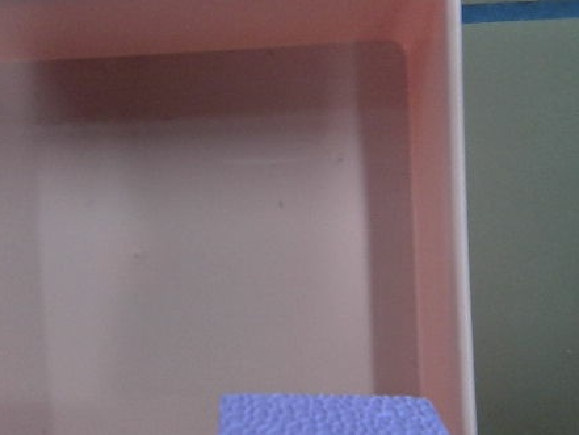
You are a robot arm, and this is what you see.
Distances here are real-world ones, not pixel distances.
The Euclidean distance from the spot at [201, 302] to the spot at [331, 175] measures 100 millimetres.
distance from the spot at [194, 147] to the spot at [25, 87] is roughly 105 millimetres
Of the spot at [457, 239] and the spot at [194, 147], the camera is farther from the spot at [194, 147].
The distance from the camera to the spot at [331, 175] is 323 millimetres.
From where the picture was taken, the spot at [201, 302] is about 336 millimetres away.
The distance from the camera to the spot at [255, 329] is 333 millimetres.
